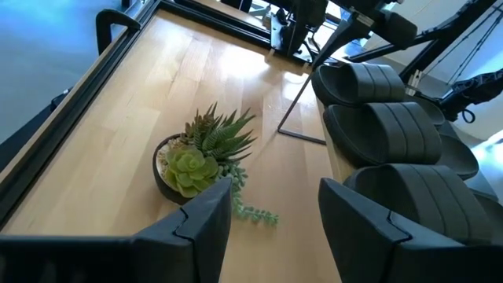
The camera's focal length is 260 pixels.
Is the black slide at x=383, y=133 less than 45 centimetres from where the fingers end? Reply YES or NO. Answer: YES
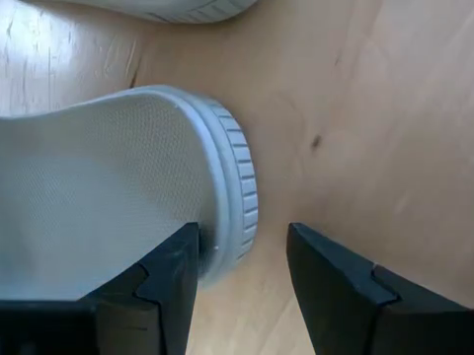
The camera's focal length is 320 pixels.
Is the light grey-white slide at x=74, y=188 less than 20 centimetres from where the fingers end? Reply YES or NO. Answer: YES
